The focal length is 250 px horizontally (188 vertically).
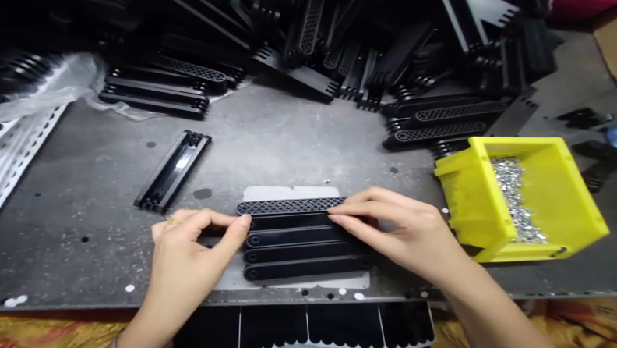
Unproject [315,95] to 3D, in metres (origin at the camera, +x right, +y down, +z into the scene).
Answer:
(0.007, -0.153, 0.376)

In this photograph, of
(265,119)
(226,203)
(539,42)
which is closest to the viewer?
(226,203)

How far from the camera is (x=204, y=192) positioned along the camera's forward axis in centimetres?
28.7

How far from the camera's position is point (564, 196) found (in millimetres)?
319

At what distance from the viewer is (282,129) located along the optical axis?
342 millimetres

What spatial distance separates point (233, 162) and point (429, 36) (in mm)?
348

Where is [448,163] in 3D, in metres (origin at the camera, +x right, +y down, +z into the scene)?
(0.177, -0.018, 0.349)

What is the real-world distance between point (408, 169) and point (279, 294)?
0.873 ft

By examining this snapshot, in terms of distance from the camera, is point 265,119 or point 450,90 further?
point 450,90

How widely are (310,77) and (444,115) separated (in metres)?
0.187

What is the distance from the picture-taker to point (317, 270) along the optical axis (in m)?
0.259

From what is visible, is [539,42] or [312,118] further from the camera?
[539,42]

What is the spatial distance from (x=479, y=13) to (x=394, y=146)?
0.237 meters

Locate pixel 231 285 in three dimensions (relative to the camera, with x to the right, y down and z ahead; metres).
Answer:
(-0.086, 0.161, 0.258)

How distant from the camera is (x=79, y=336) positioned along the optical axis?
0.933 feet

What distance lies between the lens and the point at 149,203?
0.833 ft

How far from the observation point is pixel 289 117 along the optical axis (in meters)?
0.352

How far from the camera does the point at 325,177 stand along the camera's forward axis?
331mm

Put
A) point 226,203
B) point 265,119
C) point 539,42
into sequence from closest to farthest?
point 226,203, point 265,119, point 539,42

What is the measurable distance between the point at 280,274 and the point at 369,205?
12.8 cm

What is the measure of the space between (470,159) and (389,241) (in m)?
0.165

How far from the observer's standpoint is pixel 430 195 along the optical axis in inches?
13.97
